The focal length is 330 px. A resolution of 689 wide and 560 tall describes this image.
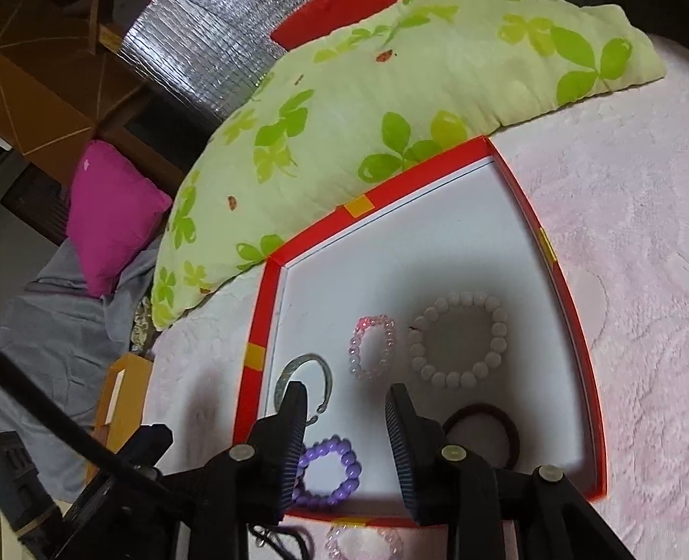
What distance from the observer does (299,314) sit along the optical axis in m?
0.318

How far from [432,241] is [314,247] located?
14.3 cm

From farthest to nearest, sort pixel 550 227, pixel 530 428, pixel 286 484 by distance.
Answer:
1. pixel 550 227
2. pixel 530 428
3. pixel 286 484

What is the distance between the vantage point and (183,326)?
54.5 centimetres

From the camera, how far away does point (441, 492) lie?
6.6 centimetres

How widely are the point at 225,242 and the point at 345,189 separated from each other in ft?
0.612

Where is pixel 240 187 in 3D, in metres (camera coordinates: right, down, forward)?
(-0.129, -0.117, 0.385)

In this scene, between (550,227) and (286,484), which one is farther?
(550,227)

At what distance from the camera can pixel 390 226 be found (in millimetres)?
292

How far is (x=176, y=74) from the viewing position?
744 millimetres

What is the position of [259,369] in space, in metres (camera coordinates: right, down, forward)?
(-0.082, 0.086, 0.298)

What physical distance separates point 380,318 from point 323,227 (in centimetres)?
13.3

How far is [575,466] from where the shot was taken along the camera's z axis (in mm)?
112

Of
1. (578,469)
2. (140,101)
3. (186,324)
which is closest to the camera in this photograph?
(578,469)

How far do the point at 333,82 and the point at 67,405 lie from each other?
889 millimetres

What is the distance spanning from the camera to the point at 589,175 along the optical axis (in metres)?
0.190

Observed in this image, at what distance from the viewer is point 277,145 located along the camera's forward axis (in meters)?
0.353

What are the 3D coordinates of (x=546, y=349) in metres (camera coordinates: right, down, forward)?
(0.114, 0.037, 0.156)

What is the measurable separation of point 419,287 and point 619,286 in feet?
0.472

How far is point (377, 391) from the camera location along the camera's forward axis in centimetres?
21.4

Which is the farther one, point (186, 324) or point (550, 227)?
point (186, 324)

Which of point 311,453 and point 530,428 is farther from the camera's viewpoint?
point 311,453

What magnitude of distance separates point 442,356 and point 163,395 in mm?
471
